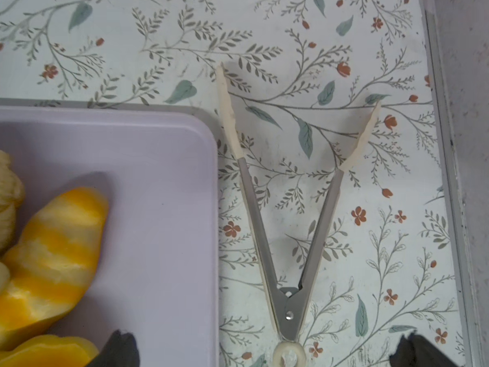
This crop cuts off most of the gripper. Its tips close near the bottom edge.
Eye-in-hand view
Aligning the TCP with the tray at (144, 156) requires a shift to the left.
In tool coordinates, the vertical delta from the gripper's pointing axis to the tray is 0.5cm up.
